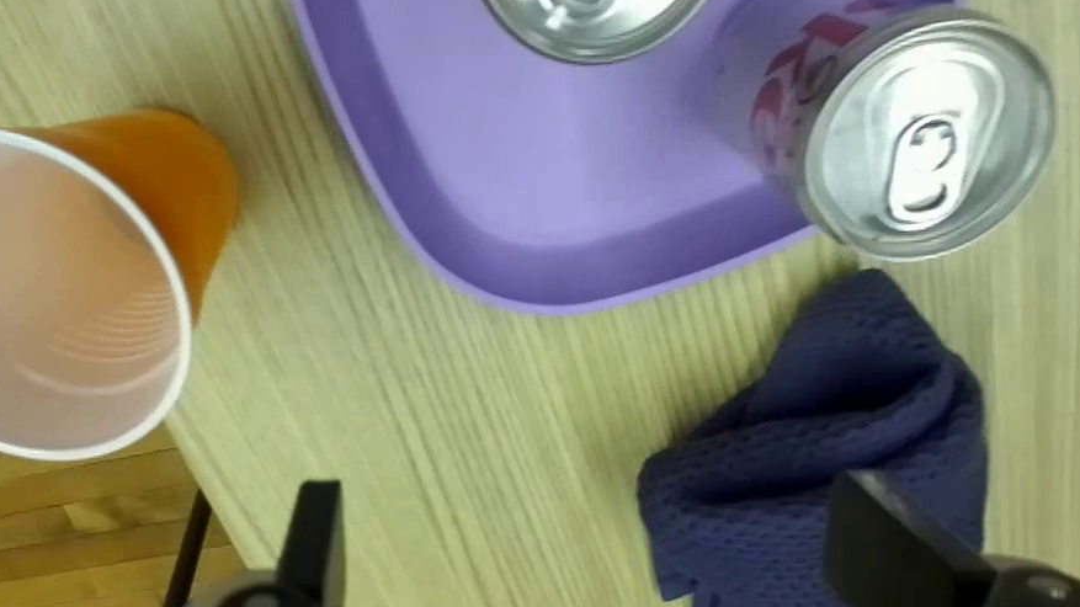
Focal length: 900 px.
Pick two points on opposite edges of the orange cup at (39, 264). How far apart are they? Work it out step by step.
True size ≈ 8.9 cm
Edges: (26, 130), (58, 460)
Size in the image = √((58 − 26)² + (460 − 130)²) = 332 px
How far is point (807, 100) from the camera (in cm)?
21.6
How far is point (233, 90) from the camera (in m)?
0.317
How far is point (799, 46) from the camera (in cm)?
23.5
